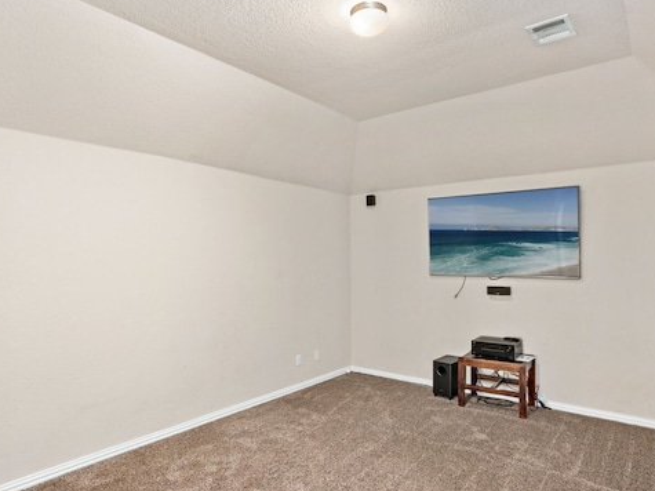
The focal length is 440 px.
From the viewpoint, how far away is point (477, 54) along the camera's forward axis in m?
2.93

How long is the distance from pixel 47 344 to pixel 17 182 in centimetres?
103

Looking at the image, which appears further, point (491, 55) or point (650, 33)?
point (491, 55)

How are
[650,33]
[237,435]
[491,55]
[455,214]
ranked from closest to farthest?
[650,33]
[491,55]
[237,435]
[455,214]

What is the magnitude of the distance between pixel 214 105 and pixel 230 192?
0.93 metres

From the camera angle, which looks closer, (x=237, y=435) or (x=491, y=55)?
(x=491, y=55)

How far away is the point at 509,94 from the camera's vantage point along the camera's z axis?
351 cm

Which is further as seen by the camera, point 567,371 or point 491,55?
point 567,371

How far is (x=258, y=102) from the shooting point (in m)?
3.53

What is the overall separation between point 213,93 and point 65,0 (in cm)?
111

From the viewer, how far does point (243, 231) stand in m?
4.18

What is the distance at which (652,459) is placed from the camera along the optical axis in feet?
9.56

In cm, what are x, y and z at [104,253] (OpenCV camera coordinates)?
(-159, 6, 319)

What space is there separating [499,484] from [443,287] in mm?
2338

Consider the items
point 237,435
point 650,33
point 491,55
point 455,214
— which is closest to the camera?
point 650,33

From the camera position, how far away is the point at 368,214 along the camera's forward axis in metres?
5.32

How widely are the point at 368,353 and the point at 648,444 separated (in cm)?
282

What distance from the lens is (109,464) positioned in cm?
301

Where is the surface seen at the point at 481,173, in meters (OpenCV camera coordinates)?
(1.53, -0.71, 4.38)

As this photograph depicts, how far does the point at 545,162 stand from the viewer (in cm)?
399

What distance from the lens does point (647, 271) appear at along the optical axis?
141 inches

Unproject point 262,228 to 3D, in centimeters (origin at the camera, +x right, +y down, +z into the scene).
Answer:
(-63, -16, 436)

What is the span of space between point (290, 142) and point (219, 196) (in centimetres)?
82
